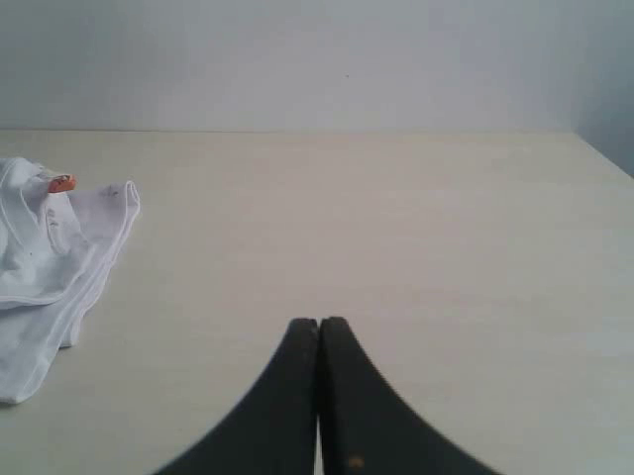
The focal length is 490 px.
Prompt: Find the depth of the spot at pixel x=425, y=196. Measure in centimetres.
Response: 55.0 cm.

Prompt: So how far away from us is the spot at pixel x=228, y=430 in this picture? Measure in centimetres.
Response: 7.1 cm.

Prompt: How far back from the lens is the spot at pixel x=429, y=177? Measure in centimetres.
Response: 58.8 cm.

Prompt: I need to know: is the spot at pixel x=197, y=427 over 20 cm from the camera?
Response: Yes.

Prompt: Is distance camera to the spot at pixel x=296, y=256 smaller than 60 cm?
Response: Yes.

